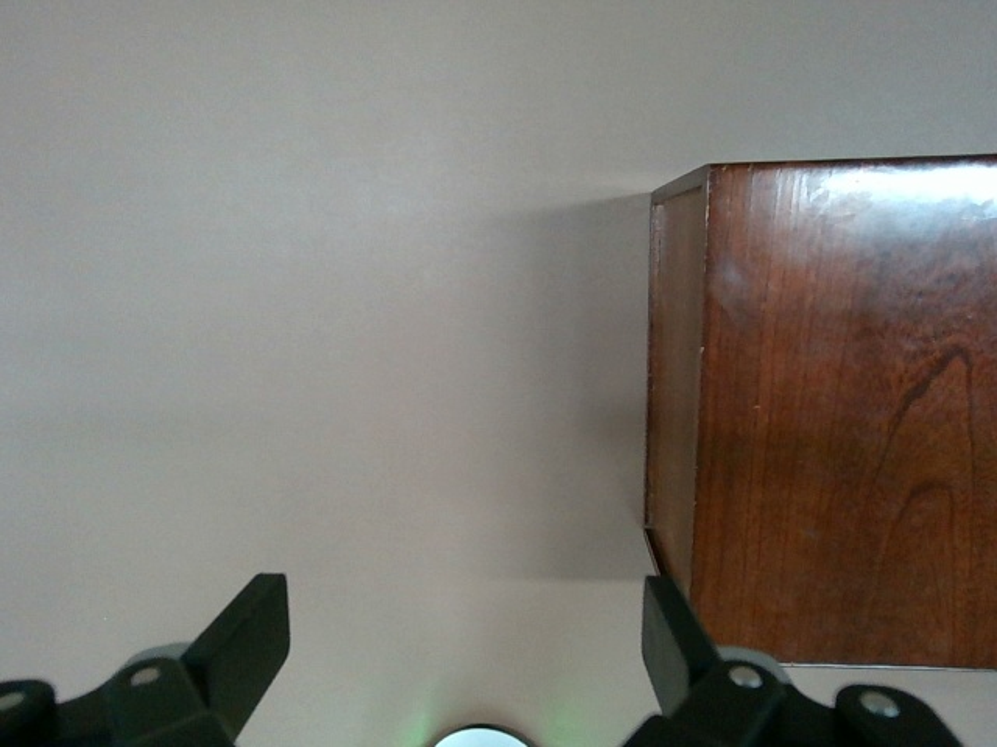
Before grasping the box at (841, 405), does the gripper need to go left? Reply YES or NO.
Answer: NO.
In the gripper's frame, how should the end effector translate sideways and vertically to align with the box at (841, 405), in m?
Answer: right: 0.227 / up: 0.027
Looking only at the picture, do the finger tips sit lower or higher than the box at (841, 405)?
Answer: Lower.
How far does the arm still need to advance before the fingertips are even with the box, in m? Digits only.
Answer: 0.225
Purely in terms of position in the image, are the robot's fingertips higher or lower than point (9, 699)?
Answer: Higher.
